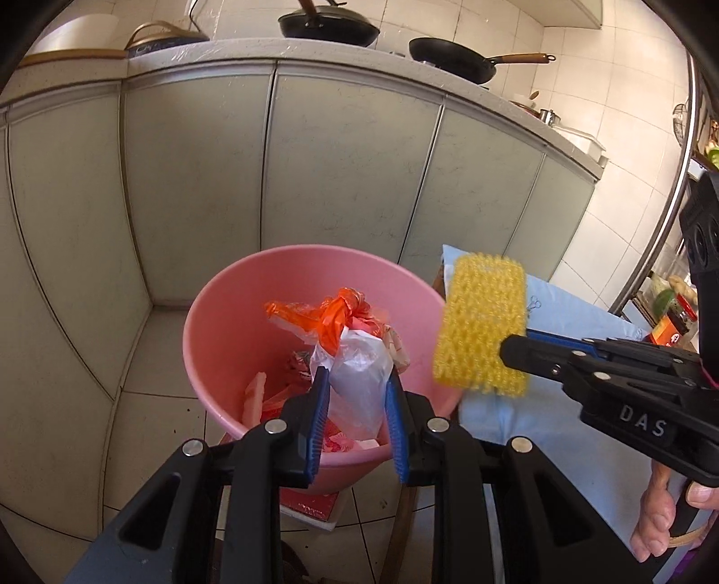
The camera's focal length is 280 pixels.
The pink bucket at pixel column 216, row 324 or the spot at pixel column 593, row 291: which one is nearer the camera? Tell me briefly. the pink bucket at pixel column 216, row 324
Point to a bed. I can't spot any bed.
